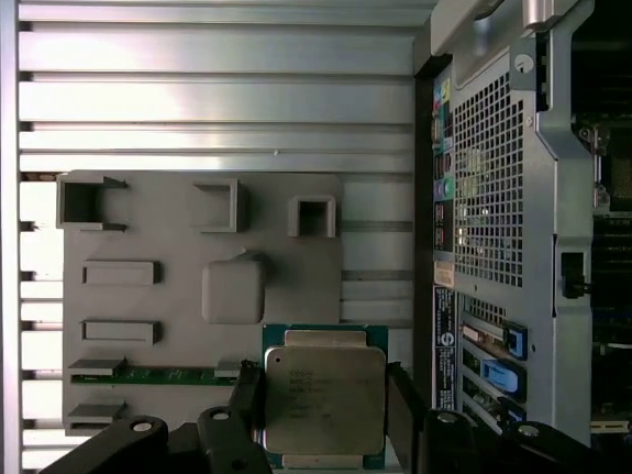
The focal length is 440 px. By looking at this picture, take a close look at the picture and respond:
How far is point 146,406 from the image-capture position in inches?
13.33

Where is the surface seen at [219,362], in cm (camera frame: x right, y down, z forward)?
(-7.6, 9.8, 33.8)

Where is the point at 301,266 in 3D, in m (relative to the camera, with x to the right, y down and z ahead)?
(-0.012, 0.023, 0.346)

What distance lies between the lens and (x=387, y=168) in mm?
352

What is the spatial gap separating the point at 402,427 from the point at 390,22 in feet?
1.05

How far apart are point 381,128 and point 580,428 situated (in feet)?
0.80

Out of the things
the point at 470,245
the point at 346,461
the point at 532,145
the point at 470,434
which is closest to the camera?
the point at 470,434

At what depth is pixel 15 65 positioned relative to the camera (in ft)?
1.09

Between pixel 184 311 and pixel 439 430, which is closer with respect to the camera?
pixel 439 430

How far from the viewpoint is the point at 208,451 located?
0.09m

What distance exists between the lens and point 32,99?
0.33m

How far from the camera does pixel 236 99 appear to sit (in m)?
0.34

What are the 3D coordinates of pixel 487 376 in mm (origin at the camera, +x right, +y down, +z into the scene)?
(91, 74, 233)

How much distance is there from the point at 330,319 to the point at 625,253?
9.37 inches

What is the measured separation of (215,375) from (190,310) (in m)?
0.06

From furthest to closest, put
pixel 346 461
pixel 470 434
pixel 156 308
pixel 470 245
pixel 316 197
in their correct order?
1. pixel 156 308
2. pixel 316 197
3. pixel 470 245
4. pixel 346 461
5. pixel 470 434

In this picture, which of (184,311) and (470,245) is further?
(184,311)

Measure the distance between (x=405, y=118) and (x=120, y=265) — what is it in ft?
0.82

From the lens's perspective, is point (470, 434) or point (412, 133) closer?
point (470, 434)

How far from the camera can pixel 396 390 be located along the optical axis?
14.2 centimetres

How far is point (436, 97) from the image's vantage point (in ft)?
1.08

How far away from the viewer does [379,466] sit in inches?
6.08

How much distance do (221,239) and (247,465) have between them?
26.3cm
